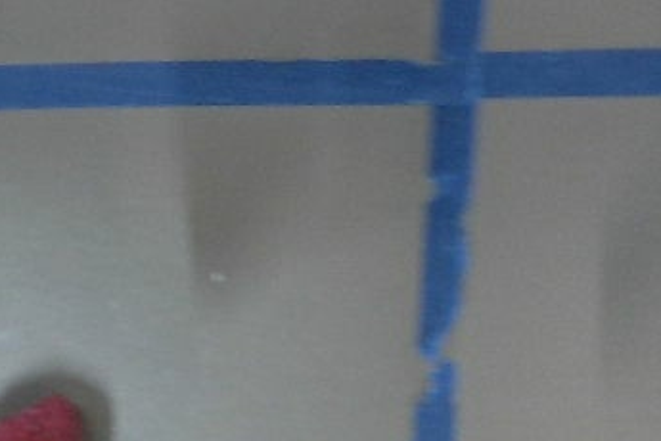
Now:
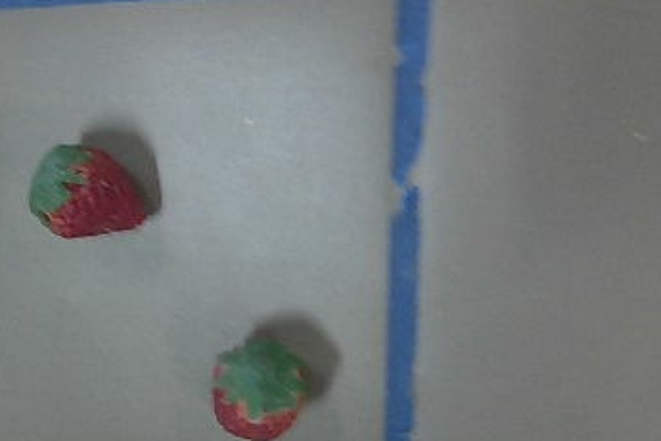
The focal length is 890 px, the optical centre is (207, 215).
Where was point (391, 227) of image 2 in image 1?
[417, 415]
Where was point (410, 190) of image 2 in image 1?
[443, 366]
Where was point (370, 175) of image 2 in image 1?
[389, 347]
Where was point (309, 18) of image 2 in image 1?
[308, 137]
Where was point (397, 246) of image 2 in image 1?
out of view
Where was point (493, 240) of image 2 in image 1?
[551, 428]
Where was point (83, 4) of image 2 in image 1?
out of view
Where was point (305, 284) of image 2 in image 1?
out of view
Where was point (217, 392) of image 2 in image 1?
out of view
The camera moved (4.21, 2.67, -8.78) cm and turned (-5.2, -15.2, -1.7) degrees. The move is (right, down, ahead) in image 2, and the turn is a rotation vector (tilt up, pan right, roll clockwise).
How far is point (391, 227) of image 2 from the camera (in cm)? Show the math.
Same point in image 1: (417, 415)
Lens distortion: small
Corrected for the turn = (417, 415) rotated by (5.2, 15.2, 1.7) degrees = (678, 358)
Parallax in x = 678 - 391 = 287 px
Pixels from centre = 678 - 207 = 471 px
Depth = (focal length · move right - pixels from centre · move ahead) / parallax = (890 · 4.21 - 471 · (-8.78)) / 287 = (3746.9 - (-4135.38)) / 287 = 7882.28 / 287 = 27.5 cm
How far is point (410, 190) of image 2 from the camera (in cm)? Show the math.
Same point in image 1: (443, 366)
Lens distortion: small
Corrected for the turn = (443, 366) rotated by (5.2, 15.2, 1.7) degrees = (713, 307)
Parallax in x = 713 - 410 = 303 px
Pixels from centre = 713 - 207 = 506 px
Depth = (focal length · move right - pixels from centre · move ahead) / parallax = (890 · 4.21 - 506 · (-8.78)) / 303 = (3746.9 - (-4442.68)) / 303 = 8189.58 / 303 = 27.0 cm
